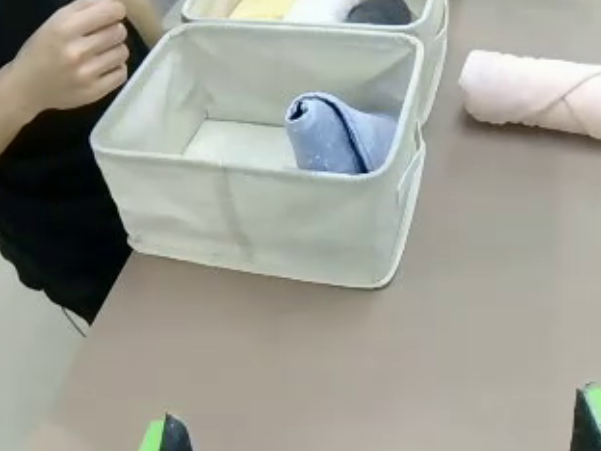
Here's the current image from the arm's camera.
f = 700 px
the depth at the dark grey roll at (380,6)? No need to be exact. 84 cm
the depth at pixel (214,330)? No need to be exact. 64 cm
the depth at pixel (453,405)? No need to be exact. 56 cm
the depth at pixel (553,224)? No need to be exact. 67 cm
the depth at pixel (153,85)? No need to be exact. 71 cm
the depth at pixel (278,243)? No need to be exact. 63 cm
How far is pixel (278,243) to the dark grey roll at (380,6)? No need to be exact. 38 cm
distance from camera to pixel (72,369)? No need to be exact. 62 cm
